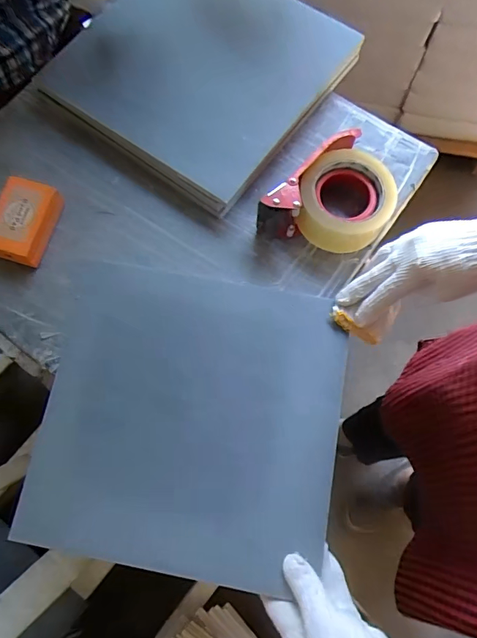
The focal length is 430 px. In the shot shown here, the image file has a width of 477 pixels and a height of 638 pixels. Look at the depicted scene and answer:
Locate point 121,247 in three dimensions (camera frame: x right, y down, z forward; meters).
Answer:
(-0.139, -0.085, 0.510)

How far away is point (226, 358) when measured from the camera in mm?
473

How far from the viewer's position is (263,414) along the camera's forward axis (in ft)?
1.49

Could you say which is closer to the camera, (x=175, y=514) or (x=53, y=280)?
(x=175, y=514)

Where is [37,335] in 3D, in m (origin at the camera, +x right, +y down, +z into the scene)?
(-0.229, 0.020, 0.481)

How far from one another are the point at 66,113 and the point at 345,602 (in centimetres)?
65.5

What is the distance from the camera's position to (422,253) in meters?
0.40

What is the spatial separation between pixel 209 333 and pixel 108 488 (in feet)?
0.62

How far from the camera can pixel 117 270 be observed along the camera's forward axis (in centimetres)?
49.1

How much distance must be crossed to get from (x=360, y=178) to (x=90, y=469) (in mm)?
433

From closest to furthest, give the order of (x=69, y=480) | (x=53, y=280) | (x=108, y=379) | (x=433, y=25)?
(x=69, y=480) → (x=108, y=379) → (x=53, y=280) → (x=433, y=25)

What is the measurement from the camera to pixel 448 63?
1.04m

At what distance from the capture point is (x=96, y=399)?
44.2 centimetres

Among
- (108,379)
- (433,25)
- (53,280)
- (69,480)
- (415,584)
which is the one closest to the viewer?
(69,480)

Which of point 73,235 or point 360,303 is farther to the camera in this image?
point 73,235

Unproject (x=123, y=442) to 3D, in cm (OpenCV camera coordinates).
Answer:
(-11.8, 12.6, 42.8)

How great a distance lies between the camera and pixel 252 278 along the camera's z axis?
497 millimetres

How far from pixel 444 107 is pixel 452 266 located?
0.95m

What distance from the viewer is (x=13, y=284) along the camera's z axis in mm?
500

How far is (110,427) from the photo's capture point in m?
0.43

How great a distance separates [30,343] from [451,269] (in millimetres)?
443

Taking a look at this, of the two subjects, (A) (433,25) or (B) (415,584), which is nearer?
(B) (415,584)

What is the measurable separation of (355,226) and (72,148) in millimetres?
380
